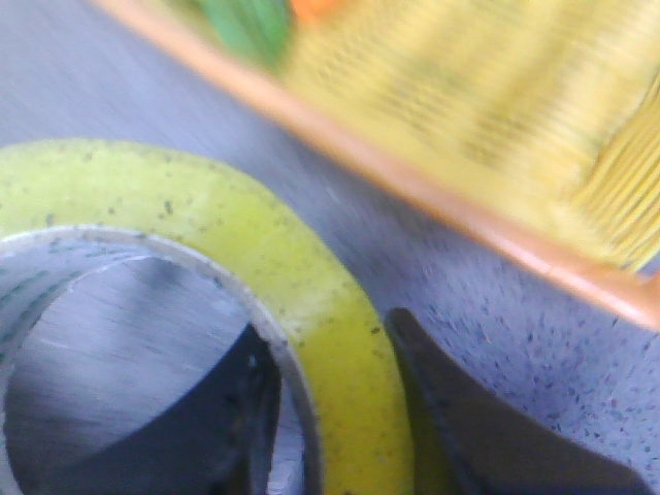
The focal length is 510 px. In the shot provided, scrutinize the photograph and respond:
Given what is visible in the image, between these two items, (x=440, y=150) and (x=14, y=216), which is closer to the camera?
(x=14, y=216)

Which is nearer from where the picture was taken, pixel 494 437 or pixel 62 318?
pixel 494 437

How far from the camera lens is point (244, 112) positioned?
0.233m

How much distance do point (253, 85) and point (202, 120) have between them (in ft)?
0.279

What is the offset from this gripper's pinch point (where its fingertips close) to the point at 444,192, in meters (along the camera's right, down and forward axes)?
(0.032, -0.043, 0.027)

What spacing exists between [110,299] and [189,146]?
75 millimetres

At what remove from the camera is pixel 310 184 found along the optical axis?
0.220 metres

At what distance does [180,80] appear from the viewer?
243mm

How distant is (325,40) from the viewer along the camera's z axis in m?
0.226

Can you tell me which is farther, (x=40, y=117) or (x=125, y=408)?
(x=40, y=117)

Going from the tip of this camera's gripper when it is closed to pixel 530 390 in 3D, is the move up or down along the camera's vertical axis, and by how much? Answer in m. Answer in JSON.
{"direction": "down", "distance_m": 0.026}

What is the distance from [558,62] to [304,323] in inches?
7.01

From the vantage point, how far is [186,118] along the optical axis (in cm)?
23.7

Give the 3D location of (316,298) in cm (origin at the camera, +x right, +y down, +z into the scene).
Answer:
(-0.2, 1.2, 8.5)

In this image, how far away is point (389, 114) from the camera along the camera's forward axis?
8.21 inches

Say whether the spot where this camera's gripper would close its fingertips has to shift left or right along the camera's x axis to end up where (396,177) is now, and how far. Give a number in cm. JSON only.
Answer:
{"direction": "right", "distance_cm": 1.9}

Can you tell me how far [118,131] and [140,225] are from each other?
7.09 inches

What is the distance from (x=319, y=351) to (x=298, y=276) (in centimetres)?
1.3

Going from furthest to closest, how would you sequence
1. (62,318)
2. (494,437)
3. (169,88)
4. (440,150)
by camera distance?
1. (169,88)
2. (62,318)
3. (440,150)
4. (494,437)

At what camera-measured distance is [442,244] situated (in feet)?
0.667

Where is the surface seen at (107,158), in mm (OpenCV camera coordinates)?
(-37, -11, 85)

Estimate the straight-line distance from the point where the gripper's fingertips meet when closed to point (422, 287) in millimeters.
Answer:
93

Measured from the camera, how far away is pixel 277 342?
82 millimetres

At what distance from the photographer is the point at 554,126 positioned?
0.201 meters

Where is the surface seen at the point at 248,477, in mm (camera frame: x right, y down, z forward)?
(-12, 36, 73)

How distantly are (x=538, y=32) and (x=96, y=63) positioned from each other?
0.674 feet

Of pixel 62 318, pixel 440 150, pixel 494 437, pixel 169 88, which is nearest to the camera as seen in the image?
pixel 494 437
